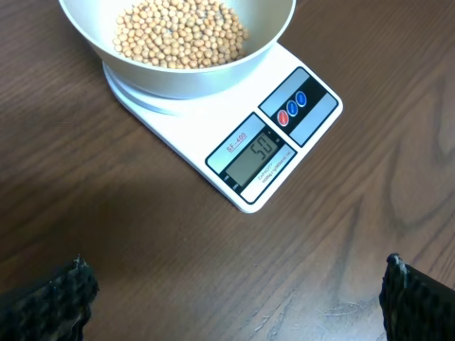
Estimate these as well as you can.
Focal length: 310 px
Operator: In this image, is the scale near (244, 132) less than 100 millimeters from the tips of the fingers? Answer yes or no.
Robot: no
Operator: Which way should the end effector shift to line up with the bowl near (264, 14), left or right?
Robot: right
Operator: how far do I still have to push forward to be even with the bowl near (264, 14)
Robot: 217 millimeters
